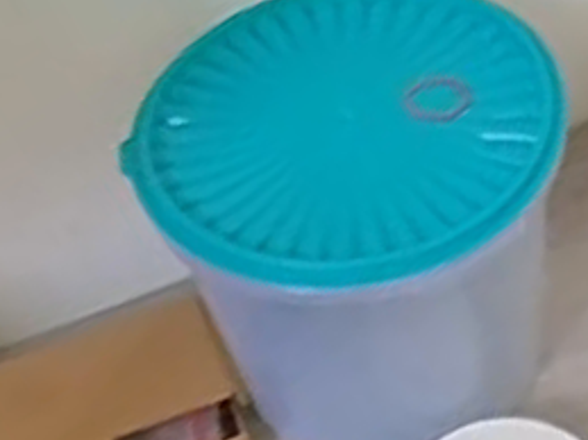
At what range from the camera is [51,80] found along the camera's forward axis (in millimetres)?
796

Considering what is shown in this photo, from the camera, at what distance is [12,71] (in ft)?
2.580

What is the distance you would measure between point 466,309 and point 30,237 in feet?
0.840

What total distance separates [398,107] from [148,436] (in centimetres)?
22.6

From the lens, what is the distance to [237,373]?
0.819 m

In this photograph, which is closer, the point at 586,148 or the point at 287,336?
the point at 287,336

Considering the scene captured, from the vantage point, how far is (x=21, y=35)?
0.774 metres

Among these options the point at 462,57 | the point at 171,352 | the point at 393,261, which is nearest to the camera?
the point at 393,261

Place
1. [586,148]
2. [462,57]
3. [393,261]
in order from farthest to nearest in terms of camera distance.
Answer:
[586,148]
[462,57]
[393,261]

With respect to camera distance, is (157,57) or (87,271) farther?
(87,271)

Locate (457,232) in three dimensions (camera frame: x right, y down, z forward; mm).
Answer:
(75, 6, 680)

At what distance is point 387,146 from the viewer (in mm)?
718

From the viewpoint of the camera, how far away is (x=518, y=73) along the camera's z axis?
2.376 ft

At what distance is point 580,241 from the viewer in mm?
905

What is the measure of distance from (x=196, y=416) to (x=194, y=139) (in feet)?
0.537

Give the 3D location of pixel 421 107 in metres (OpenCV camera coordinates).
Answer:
(0.062, -0.055, 0.730)

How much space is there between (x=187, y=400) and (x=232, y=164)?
0.161 meters

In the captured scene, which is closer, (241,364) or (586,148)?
(241,364)

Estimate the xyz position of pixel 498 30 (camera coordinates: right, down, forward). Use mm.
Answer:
(103, -96, 748)

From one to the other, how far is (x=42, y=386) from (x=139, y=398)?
0.193 ft

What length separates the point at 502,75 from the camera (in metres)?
0.727

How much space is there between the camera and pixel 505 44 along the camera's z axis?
74.2 cm

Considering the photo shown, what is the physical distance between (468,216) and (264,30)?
17.5 centimetres
